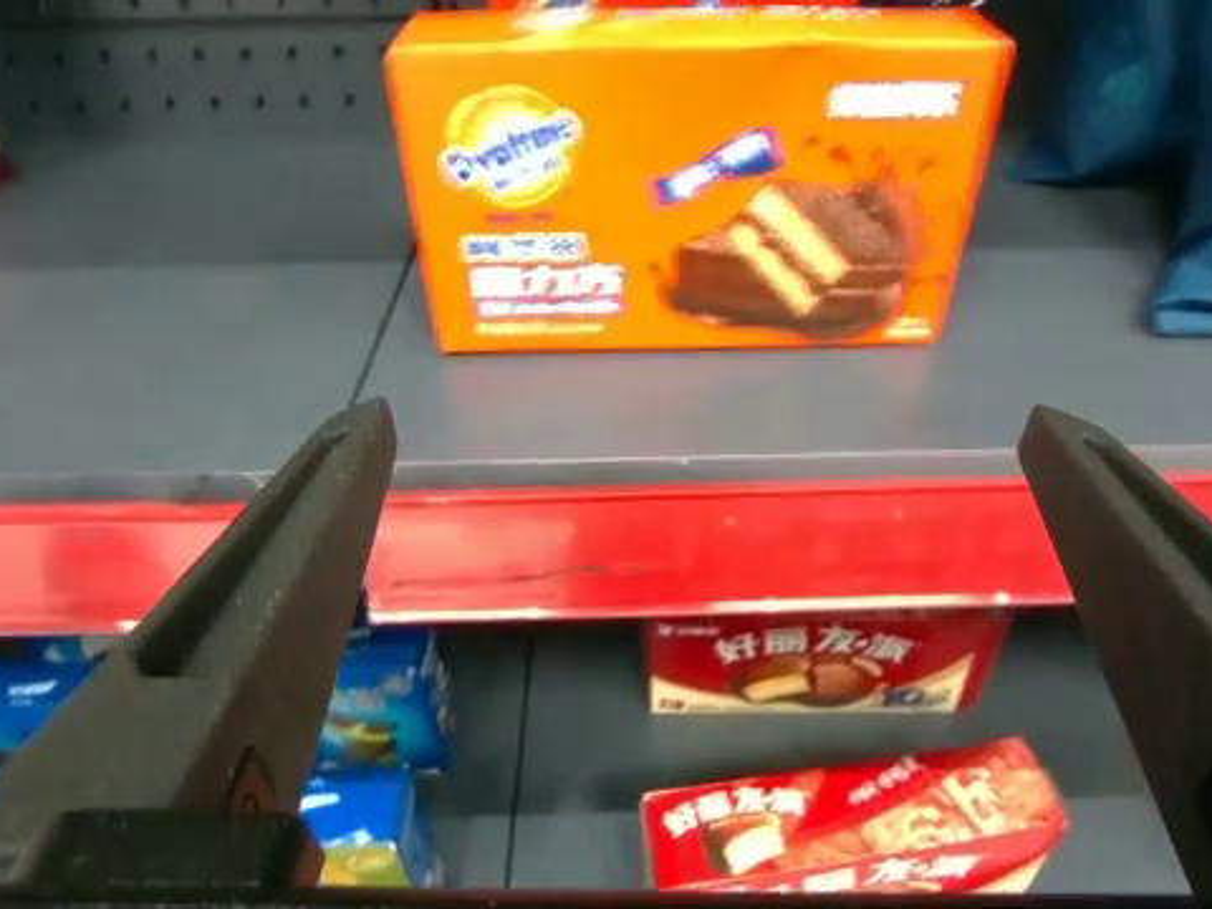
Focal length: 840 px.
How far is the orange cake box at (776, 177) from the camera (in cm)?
26.1
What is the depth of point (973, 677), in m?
0.67
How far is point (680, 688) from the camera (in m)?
0.66
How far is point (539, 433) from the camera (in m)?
0.26
